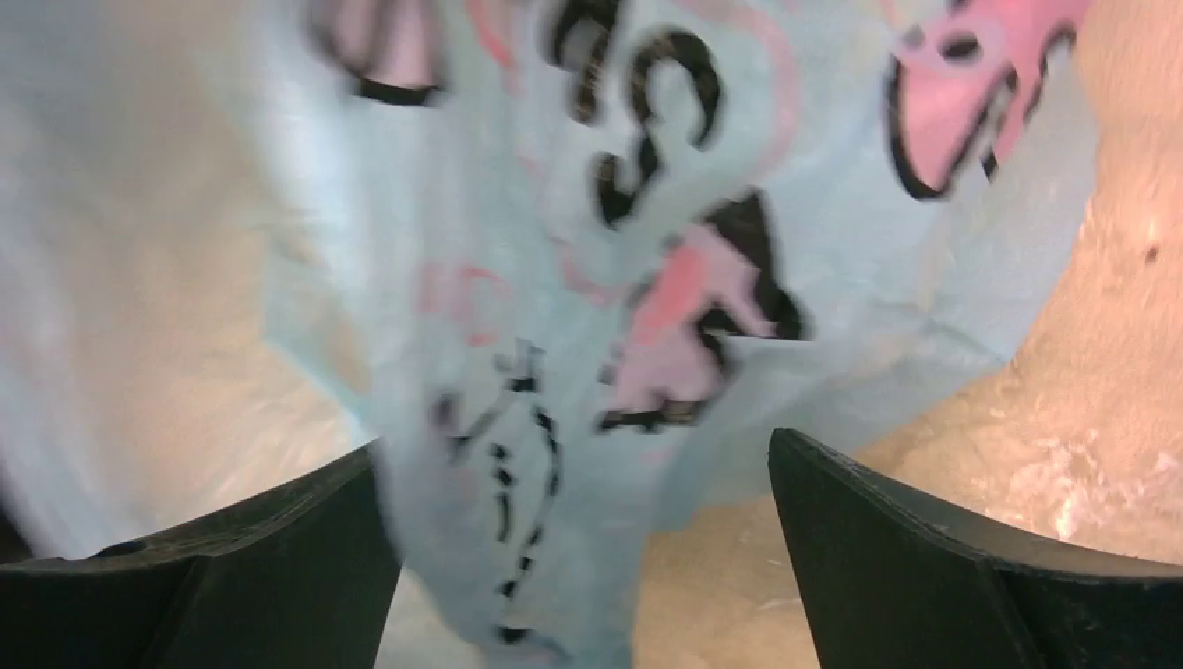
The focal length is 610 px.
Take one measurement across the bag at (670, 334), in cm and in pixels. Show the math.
Real span: about 26.6 cm
Edge pixels: (269, 334), (1023, 334)
Span in the image = 1023 - 269 = 754 px
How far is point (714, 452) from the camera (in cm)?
18.7
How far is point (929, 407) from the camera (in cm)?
17.0
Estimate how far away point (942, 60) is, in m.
0.152
